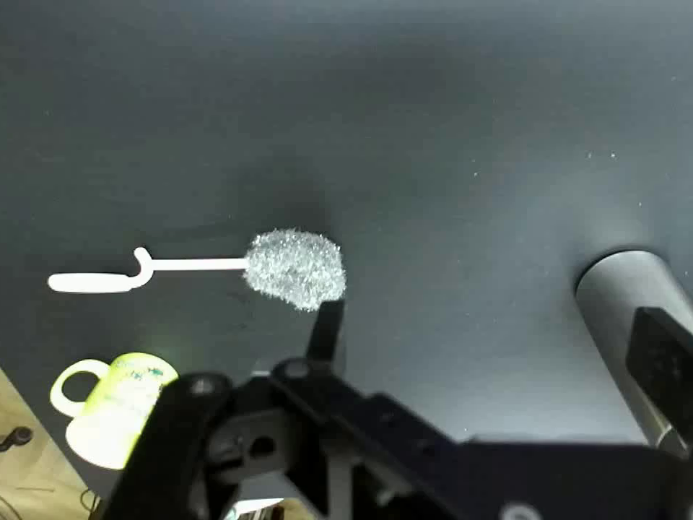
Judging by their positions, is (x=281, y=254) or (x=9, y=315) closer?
(x=281, y=254)

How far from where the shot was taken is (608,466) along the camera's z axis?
87 millimetres

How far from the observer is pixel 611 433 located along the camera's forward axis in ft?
2.148

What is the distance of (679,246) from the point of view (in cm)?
49.6

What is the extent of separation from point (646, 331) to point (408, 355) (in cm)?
47.2

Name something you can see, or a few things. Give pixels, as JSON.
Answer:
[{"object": "flask", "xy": [630, 303]}]

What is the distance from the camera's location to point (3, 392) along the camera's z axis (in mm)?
1863

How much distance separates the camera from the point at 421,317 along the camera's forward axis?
575mm

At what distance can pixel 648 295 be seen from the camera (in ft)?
1.452

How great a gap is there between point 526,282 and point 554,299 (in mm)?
39

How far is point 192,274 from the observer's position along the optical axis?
568 millimetres

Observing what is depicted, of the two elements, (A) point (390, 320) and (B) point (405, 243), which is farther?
(A) point (390, 320)

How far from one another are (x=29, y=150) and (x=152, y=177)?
10.8cm

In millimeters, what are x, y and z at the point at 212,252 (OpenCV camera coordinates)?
(-134, -8, 549)

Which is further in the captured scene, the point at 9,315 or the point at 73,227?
the point at 9,315

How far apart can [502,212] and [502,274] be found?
0.237 ft

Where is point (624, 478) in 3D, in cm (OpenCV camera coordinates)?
(4.6, 3.6, 8.4)

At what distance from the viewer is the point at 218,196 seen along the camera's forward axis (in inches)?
20.16
